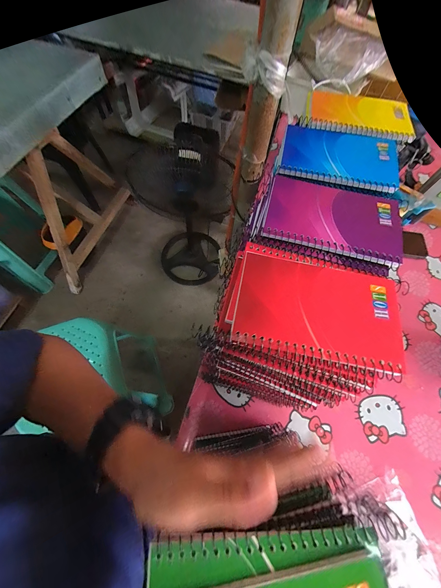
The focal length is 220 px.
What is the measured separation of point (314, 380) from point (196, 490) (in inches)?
5.15

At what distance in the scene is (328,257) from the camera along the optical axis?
216 millimetres

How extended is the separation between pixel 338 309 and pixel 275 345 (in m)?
0.063

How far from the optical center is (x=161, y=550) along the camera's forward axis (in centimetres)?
12.5

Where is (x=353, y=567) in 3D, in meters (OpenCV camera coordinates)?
(0.072, 0.148, 0.121)

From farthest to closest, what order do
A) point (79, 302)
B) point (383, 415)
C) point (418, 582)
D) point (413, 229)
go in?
point (79, 302)
point (413, 229)
point (383, 415)
point (418, 582)

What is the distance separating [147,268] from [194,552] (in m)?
1.449

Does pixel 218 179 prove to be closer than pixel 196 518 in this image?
No

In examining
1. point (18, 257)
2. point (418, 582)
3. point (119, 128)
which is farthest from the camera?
point (119, 128)

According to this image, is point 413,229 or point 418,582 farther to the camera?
point 413,229

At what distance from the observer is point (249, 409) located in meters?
0.405

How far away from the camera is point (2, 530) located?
0.439ft

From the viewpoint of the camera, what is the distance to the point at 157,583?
0.399 feet

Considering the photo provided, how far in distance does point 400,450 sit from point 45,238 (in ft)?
5.155

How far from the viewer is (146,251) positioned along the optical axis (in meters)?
1.522

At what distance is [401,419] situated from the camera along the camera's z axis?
404 mm

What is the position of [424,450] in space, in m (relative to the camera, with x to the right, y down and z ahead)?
(0.352, 0.270, 0.385)

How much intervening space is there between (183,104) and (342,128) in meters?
1.759

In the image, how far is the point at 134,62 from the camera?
140.0 centimetres

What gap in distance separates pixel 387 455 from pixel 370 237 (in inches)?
15.57

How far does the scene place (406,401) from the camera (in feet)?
1.367

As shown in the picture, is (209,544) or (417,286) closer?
(209,544)

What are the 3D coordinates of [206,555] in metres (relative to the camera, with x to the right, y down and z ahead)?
(-0.008, 0.149, 0.127)
